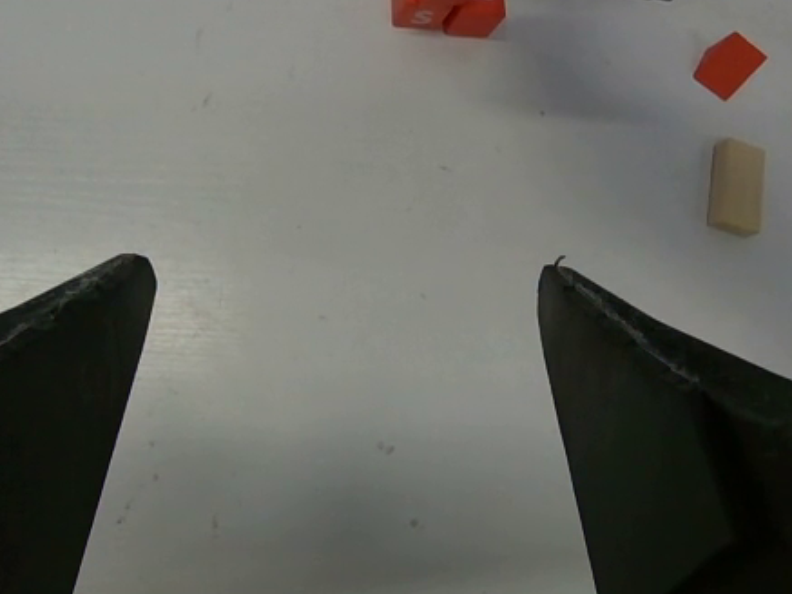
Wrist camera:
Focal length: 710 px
The photo places the plain tan block seen at <738, 162> at a depth of 0.462 m.
To fit around the plain tan block seen at <738, 162>, the fingers should spread 0.034 m.
The actual distance between the plain tan block seen at <738, 162> and the cube seen at <734, 58> is close to 0.071 m.
As far as I can tell, the cube seen at <734, 58> is 0.474 m from the camera.
